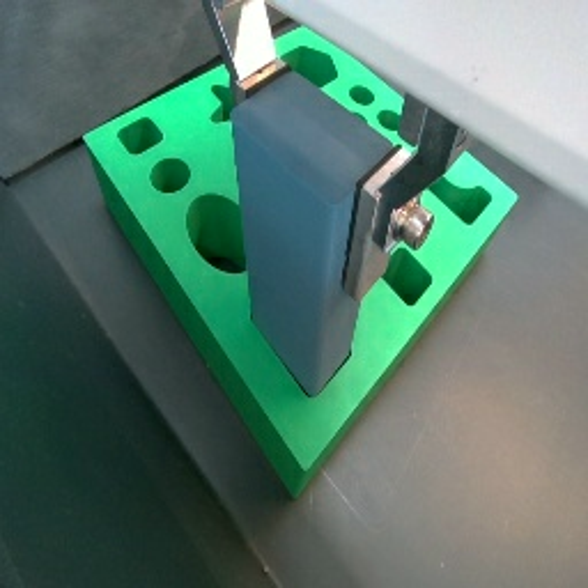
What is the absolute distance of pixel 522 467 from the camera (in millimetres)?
230

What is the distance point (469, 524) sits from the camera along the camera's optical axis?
21.2 cm

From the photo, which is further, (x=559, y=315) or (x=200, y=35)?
(x=200, y=35)

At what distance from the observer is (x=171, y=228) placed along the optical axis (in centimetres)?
22.5

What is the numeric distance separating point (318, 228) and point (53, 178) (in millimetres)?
284

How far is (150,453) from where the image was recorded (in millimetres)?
212

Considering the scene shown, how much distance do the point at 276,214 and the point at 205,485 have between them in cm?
13.7

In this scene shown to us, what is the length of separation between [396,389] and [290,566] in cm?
10.9

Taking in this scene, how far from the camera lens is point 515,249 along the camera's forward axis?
31.4 cm

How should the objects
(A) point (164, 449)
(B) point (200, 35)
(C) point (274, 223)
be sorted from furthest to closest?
(B) point (200, 35), (A) point (164, 449), (C) point (274, 223)

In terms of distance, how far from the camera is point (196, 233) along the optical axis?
0.832 feet

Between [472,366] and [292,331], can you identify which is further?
[472,366]

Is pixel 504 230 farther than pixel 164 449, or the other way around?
pixel 504 230

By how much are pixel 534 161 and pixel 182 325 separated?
0.729 ft

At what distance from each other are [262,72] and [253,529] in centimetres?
17.4

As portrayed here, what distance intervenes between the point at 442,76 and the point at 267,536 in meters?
0.19

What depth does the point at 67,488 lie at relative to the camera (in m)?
0.19

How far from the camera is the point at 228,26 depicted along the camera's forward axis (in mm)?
121

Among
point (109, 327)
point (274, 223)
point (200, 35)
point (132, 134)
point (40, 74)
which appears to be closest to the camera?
point (274, 223)

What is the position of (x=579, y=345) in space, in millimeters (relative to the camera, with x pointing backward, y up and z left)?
(-275, -29, -226)

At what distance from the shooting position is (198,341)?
0.755 ft

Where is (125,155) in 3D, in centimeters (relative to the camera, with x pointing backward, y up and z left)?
(-24.9, 7.4, 11.3)

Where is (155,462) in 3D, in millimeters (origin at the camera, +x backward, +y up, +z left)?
(-210, -73, 77)
